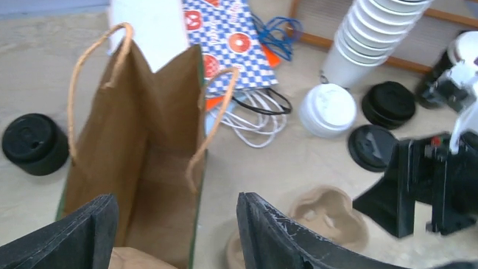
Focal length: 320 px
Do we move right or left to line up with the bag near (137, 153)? left
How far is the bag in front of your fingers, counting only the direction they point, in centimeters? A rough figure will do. 21
